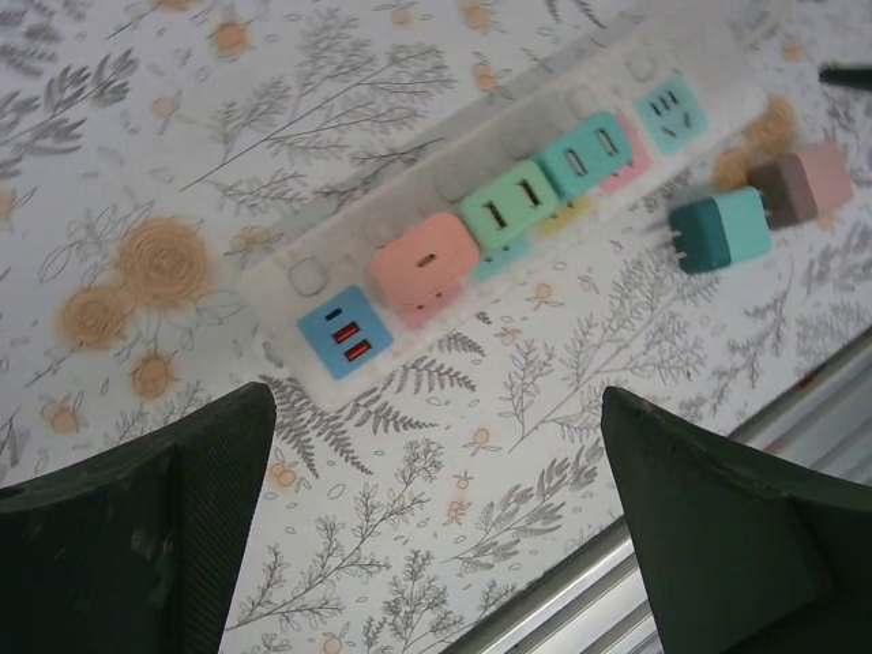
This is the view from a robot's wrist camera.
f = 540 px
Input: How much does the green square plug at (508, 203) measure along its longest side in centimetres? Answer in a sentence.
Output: The estimate for the length of the green square plug at (508, 203) is 3.9 cm.
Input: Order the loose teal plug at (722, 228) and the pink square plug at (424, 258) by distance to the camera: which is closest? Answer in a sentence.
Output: Weighing the loose teal plug at (722, 228) against the pink square plug at (424, 258) for camera distance, the nearer is the pink square plug.
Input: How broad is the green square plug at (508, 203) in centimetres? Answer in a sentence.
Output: To grasp the green square plug at (508, 203), the gripper must open about 2.5 cm.
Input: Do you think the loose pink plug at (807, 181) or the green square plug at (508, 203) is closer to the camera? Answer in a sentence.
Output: Comparing the loose pink plug at (807, 181) with the green square plug at (508, 203), the nearer to the camera is the green square plug.
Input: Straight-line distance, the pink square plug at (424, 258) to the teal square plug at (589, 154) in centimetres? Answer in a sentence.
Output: The estimated distance from the teal square plug at (589, 154) to the pink square plug at (424, 258) is 8.4 cm.
